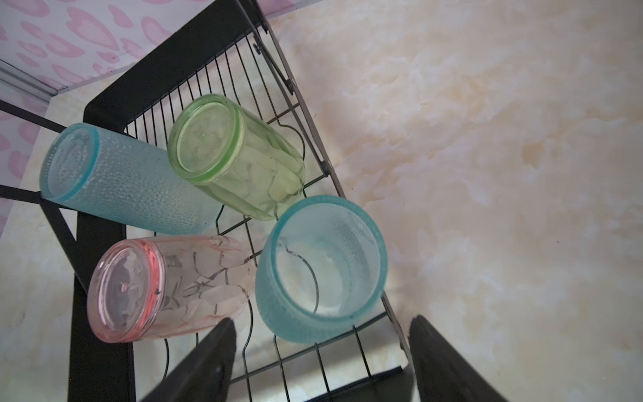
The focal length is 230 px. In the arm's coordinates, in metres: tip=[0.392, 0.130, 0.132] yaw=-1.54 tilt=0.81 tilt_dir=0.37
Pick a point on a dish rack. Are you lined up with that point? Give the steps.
Dish rack: at (217, 57)
Where the gripper would land if it went straight down: (365, 300)
Error right in the image ≈ -0.195 m
Error up in the image ≈ 0.304 m
Image right, in the arm's axes = (cos(yaw), sin(yaw)) = (cos(-1.54), sin(-1.54)) = (0.031, -1.000)
Image up, in the arm's axes = (-sin(yaw), cos(yaw)) = (1.000, 0.031)
Move = error right * image right + error up * image up = -0.195 * (0.031, -1.000) + 0.304 * (1.000, 0.031) = (0.298, 0.204) m
New position = tip + move = (0.392, 0.130) + (0.298, 0.204) = (0.690, 0.334) m
Length of the move = sqrt(0.298^2 + 0.204^2) = 0.361 m
Lined up (within 0.02 m)? 0.361 >= 0.02, so no
